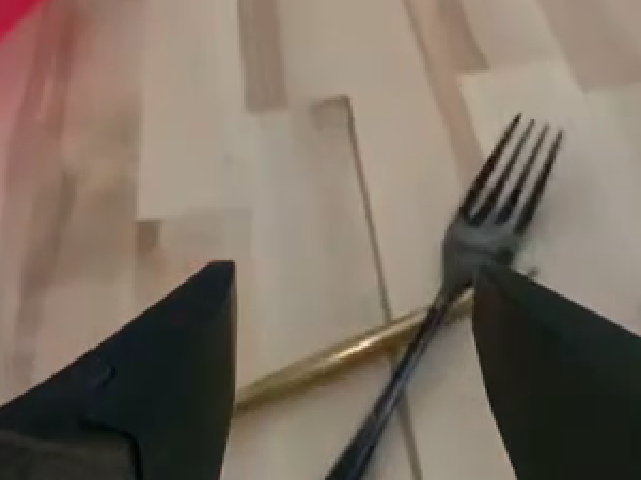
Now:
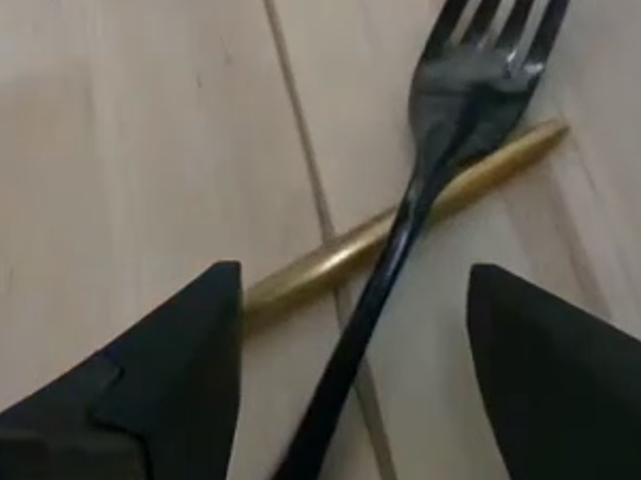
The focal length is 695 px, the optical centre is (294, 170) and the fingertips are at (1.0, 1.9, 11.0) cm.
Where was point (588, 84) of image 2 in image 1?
[554, 248]
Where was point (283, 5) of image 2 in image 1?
[370, 184]
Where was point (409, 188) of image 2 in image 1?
[438, 295]
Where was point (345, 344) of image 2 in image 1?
[390, 384]
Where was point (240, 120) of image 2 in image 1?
[339, 251]
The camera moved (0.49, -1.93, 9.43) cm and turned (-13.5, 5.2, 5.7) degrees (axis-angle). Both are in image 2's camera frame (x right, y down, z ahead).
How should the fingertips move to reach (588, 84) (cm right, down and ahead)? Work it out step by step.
In image 1: (554, 248)
Lens distortion: small
Without the rotation = (554, 248) rotated by (13.5, -5.2, -5.7) degrees = (484, 61)
Parallax in x = 484 - 588 = -104 px
Pixels from centre = 484 - 294 = 190 px
Depth = (focal length · move right - pixels from centre · move ahead) / parallax = (695 · 0.49 - 190 · 9.43) / (-104) = (340.55 - 1791.7) / (-104) = -1451.15 / (-104) = 14.0 cm
Right of the camera = (x - centre x) · depth / focal length = (588 - 294) · 14.0 / 695 = 5.9 cm
Down from the camera = (y - centre y) · depth / focal length = (84 - 170) · 14.0 / 695 = -1.7 cm
Offset = (right, down, depth) - fingertips = (5.9, -1.7, 14.0) - (1.0, 1.9, 11.0) = (4.9, -3.6, 3.0) cm
Between the fingers? no
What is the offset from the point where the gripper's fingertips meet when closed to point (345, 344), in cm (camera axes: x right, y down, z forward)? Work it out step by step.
In image 1: (390, 384)
Lens distortion: small
Without the rotation = (390, 384) rotated by (13.5, -5.2, -5.7) degrees = (335, 206)
Parallax in y = 206 - 344 = -138 px
Pixels from centre = 206 - 170 = 36 px
Depth = (focal length · move down - pixels from centre · move ahead) / parallax = (695 · (-1.93) - 36 · 9.43) / (-138) = (-1341.35 - 339.48) / (-138) = -1680.83 / (-138) = 12.2 cm
Right of the camera = (x - centre x) · depth / focal length = (345 - 294) · 12.2 / 695 = 0.9 cm
Down from the camera = (y - centre y) · depth / focal length = (344 - 170) · 12.2 / 695 = 3.1 cm
Offset = (right, down, depth) - fingertips = (0.9, 3.1, 12.2) - (1.0, 1.9, 11.0) = (-0.1, 1.2, 1.2) cm
Between the fingers? maybe
